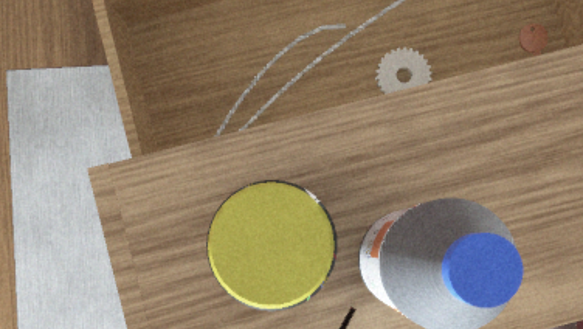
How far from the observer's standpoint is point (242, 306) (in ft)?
1.576

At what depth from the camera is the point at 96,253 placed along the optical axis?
0.975m

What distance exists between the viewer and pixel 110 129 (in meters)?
0.993

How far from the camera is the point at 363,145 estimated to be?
0.492m

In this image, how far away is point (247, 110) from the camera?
61.3cm

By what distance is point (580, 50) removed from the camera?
499 millimetres

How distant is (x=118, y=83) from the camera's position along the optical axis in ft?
1.751

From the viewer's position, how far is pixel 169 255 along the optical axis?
19.07 inches
